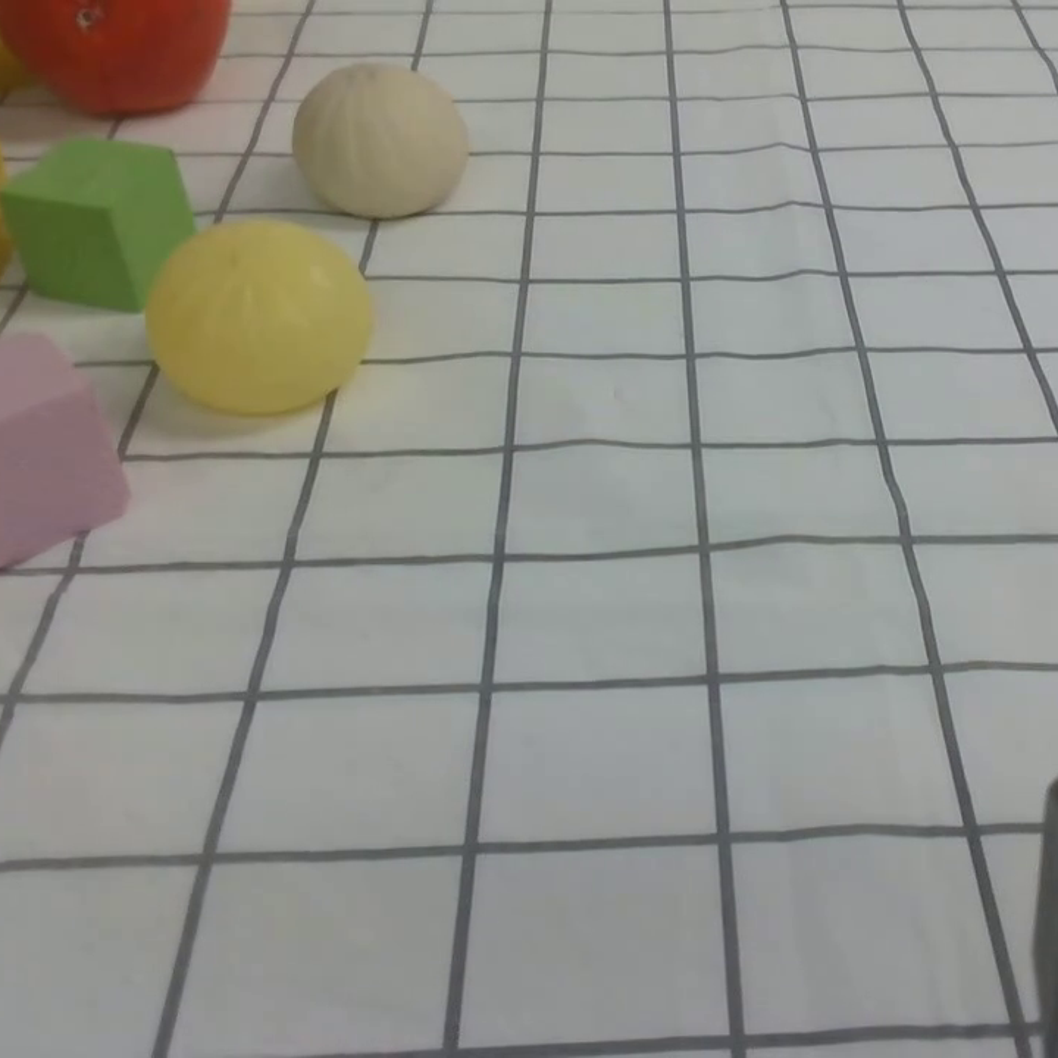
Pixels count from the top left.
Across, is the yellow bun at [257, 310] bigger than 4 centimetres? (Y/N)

Y

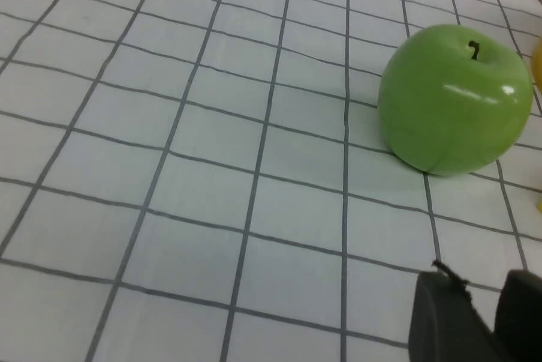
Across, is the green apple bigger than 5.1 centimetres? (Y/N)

Y

